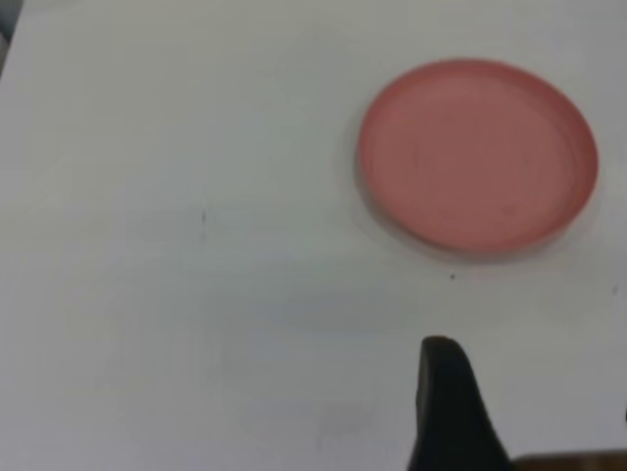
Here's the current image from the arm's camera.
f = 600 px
Hey, how wide's the plate? Measure in centimeters. 19.7 centimeters
Guess how far the plate is from the lens. Measure in centimeters. 51.5 centimeters
